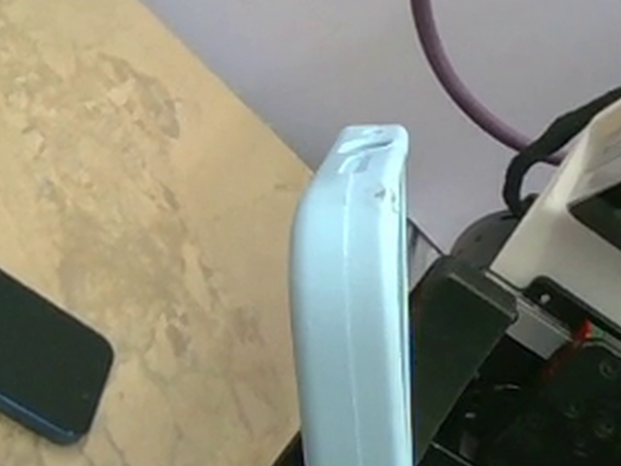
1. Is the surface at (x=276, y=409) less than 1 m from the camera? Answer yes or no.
yes
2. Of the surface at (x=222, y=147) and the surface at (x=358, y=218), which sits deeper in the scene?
surface at (x=222, y=147)
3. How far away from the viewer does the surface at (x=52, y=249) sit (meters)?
0.527
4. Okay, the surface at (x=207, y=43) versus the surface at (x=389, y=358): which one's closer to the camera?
surface at (x=389, y=358)
